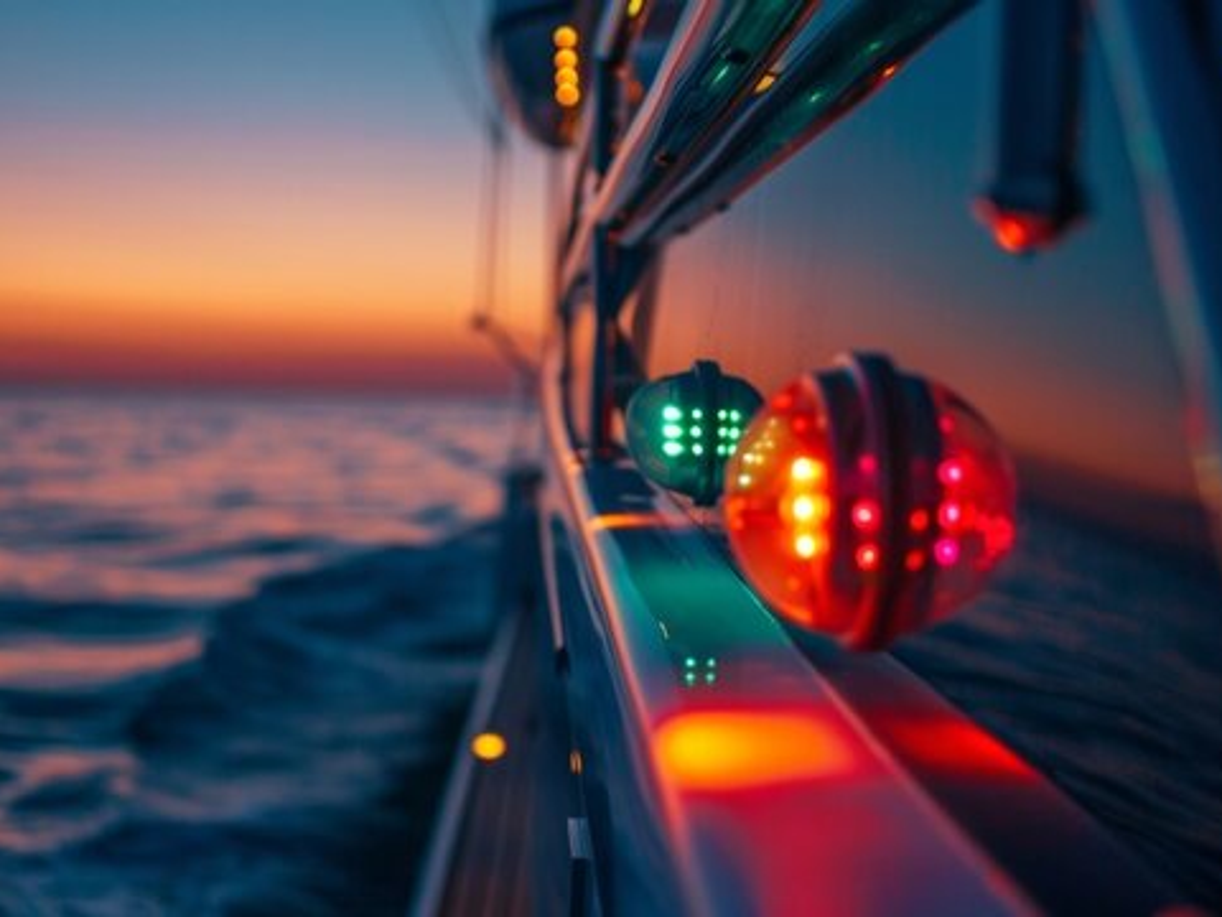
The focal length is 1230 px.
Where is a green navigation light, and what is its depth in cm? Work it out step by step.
Position in the image: (691, 429)
Opposite edges: (658, 482), (721, 370)
Size in pixels = √((721 - 658)² + (482 - 370)²) = 129 px
Real size ≈ 9.9 cm
Depth = focal length · real size / size in pixels = 1230 · 9.9 / 129 = 94.4 cm
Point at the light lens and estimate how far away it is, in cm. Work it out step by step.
Position in the image: (869, 503)
Opposite edges: (724, 503), (1014, 503)
Size in pixels = 1014 - 724 = 290 px
Real size ≈ 11.7 cm
Depth = focal length · real size / size in pixels = 1230 · 11.7 / 290 = 49.6 cm
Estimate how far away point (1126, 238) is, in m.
0.551
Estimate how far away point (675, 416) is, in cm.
93.7
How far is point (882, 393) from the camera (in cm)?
48.7
